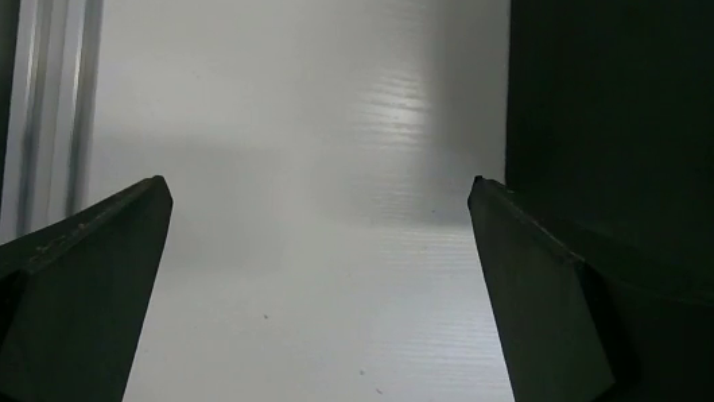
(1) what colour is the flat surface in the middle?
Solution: white or light grey
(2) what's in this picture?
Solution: a close view of a shiny, pale flat surface between two dark gripper fingers, with a ridged strip at the upper left and a dark area on the right.
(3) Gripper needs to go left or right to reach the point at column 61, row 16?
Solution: left
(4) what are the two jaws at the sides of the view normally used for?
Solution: they're used for gripping and picking things up.
